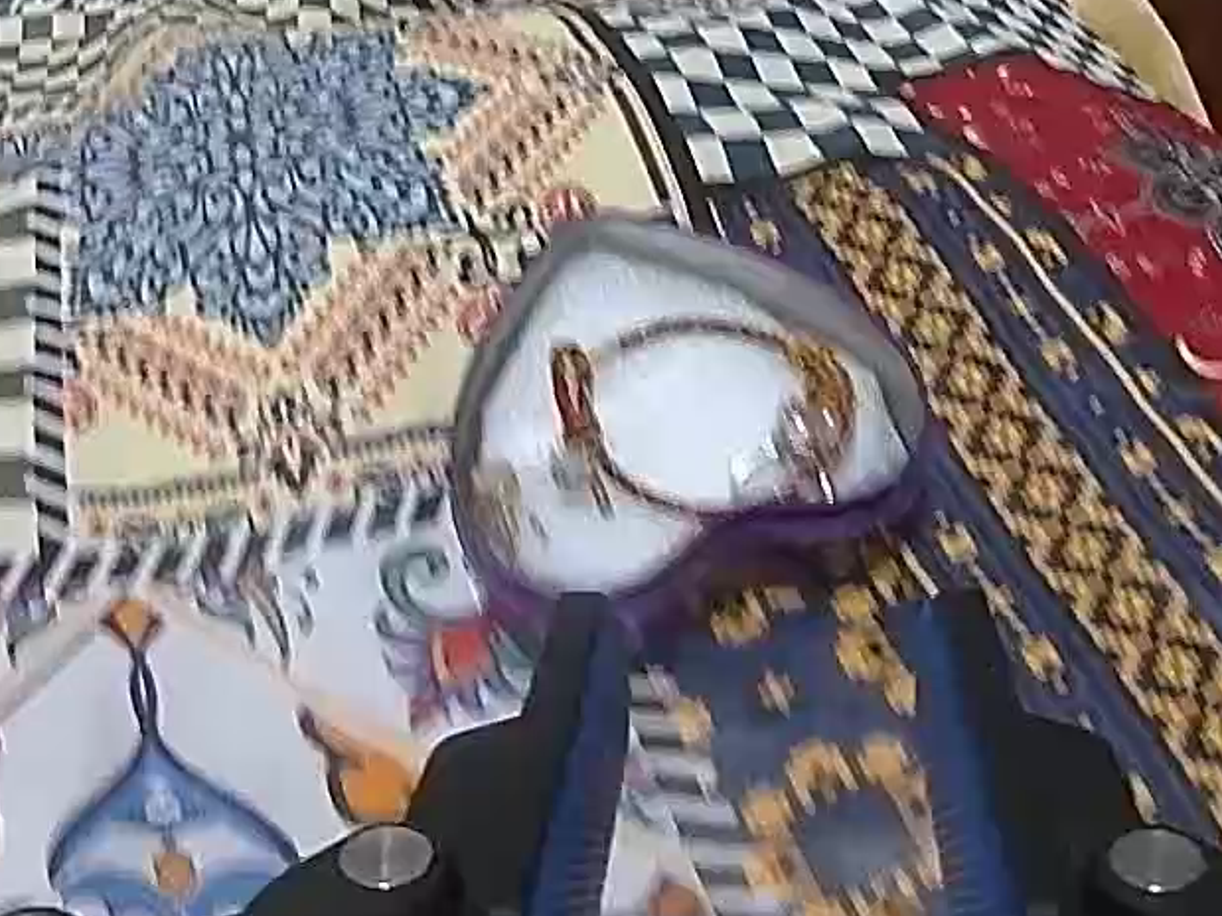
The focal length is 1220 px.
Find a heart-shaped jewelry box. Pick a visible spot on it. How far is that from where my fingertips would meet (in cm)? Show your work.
Where the fingertips would meet: pixel (773, 641), depth ≈ 13.1 cm
Heart-shaped jewelry box: pixel (687, 435), depth ≈ 25.5 cm
Ahead = object depth - fingertip depth = 25.5 - 13.1 = 12.4 cm
Right of the fingertips ≈ -1.8 cm
Down from the fingertips ≈ -1.2 cm
Straight-line distance = √(ahead² + right² + down²) = √(12.4² + (-1.8)² + (-1.2)²) = 12.6 cm
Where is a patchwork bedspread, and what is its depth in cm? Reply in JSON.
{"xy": [303, 156], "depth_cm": 32.0}
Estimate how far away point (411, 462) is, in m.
0.27
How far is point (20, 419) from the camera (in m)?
0.25
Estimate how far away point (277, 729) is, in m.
0.22
